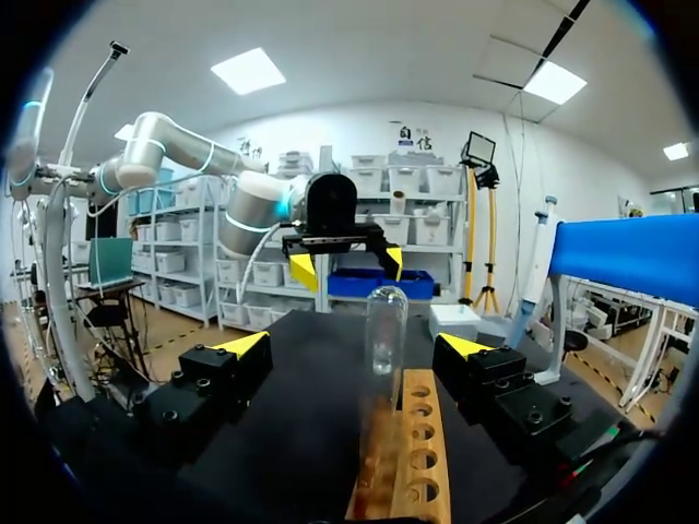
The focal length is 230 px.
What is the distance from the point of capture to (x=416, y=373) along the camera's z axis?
231mm

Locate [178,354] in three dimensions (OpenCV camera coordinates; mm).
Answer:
(-1543, 865, 1447)

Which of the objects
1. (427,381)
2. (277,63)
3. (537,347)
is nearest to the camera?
(427,381)

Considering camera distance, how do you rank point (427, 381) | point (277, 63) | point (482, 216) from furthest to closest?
point (482, 216), point (277, 63), point (427, 381)

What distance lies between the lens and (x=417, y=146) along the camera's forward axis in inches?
86.63

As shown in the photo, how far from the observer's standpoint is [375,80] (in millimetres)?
1852

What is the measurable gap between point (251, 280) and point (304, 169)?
124.3 cm

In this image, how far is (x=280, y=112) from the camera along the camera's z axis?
8.010 ft

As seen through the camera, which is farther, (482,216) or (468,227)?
(482,216)

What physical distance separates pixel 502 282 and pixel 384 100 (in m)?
2.424

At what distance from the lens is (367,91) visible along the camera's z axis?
206.0cm

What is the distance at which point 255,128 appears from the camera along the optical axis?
2498 millimetres

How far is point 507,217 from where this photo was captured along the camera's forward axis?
2061 mm

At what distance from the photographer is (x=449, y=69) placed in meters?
1.497

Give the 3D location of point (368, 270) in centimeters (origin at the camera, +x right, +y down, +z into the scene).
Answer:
(14.4, 14.5, 233.4)

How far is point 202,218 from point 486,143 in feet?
8.982

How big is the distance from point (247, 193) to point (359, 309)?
1864 mm

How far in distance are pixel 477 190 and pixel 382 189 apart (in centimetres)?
105.2

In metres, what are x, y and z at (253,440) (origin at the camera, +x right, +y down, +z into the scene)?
(-0.120, 0.221, 0.189)

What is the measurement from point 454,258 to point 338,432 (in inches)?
84.98

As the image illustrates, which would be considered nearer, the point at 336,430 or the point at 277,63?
the point at 336,430

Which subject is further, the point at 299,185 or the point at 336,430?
the point at 299,185

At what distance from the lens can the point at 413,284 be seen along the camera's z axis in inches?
67.60
